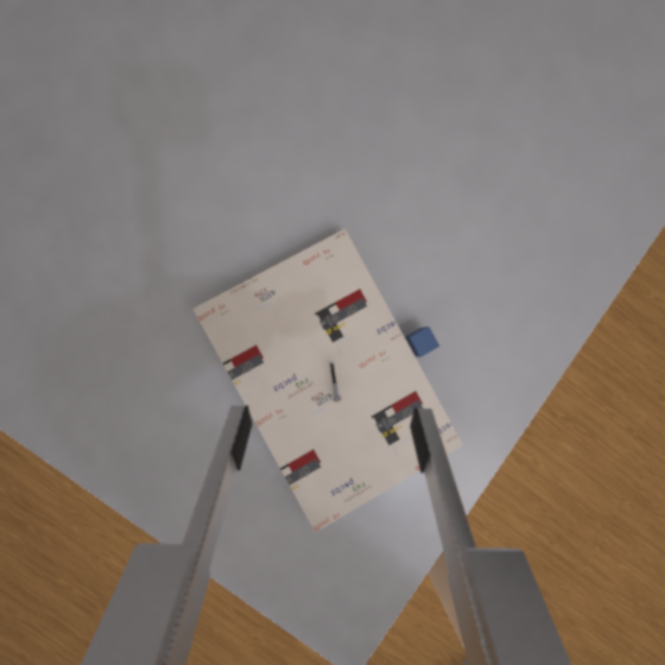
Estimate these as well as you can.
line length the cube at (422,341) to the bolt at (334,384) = 8.5cm
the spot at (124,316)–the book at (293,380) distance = 16.3cm
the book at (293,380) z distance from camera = 26.4cm
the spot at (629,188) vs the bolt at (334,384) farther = the spot at (629,188)
